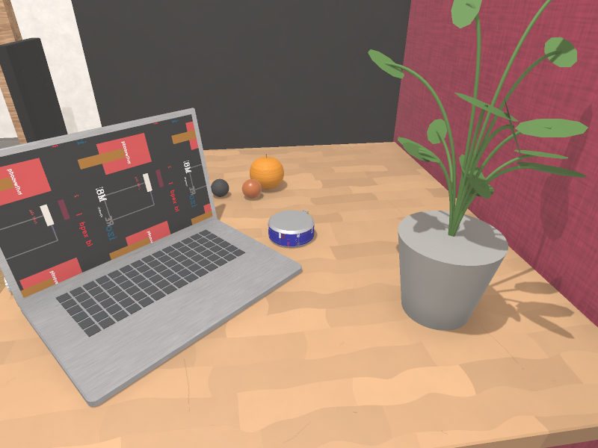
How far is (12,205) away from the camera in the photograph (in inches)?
20.99

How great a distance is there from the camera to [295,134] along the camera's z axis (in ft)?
4.033

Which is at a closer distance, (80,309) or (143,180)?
(80,309)

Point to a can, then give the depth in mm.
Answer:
(291, 228), 708 mm

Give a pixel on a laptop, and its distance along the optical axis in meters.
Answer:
(124, 249), 0.659 meters

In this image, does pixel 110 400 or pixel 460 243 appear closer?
pixel 110 400

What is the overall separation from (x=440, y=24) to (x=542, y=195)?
1.634 feet

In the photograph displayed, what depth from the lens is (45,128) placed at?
2053mm

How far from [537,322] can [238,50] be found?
948 millimetres

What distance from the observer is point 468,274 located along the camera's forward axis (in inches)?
18.68

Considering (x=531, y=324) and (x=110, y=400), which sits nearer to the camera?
(x=110, y=400)

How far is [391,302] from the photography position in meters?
0.593

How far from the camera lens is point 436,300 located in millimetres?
512

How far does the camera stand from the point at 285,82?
3.767 ft

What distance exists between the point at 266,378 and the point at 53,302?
0.332 metres

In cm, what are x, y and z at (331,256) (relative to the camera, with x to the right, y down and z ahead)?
(5.6, 5.6, 69.6)

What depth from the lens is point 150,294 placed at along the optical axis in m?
0.587

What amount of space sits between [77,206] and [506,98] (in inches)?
23.24

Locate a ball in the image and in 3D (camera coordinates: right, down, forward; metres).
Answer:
[220, 187], at (-0.171, -0.079, 0.870)

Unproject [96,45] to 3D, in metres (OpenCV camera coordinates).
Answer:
(-0.521, -0.461, 1.034)
